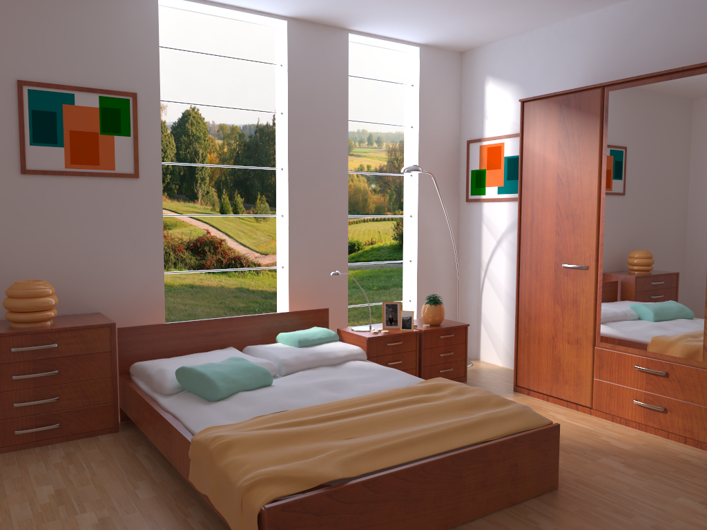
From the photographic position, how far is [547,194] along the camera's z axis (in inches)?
156

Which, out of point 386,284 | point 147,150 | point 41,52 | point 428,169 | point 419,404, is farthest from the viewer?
point 386,284

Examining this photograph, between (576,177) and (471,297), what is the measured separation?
1.70 meters

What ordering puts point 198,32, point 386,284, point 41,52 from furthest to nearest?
point 386,284 → point 198,32 → point 41,52

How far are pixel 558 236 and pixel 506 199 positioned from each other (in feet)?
3.26

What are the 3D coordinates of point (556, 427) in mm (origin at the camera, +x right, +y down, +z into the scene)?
(895, 716, 2696)

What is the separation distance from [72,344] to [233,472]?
1550 mm

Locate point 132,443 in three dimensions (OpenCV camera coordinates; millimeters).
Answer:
(-1174, 950, 3259)

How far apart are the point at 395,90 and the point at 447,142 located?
75.2 inches

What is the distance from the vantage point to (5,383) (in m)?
3.10

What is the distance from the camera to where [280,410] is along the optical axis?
2.86 meters

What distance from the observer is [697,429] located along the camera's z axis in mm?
3217

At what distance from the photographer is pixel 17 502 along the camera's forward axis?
2.58 meters

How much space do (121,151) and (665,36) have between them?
133 inches

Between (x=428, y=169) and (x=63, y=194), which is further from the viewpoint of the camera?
(x=428, y=169)

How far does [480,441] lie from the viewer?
8.14 feet

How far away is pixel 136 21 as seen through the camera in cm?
372

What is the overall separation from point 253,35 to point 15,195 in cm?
357

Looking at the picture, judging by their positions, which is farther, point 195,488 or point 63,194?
point 63,194

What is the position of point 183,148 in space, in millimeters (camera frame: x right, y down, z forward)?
(-1674, -1151, 6022)

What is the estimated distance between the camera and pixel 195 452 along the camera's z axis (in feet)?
8.02

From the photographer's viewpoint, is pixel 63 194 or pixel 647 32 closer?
pixel 63 194

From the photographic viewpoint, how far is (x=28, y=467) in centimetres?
294
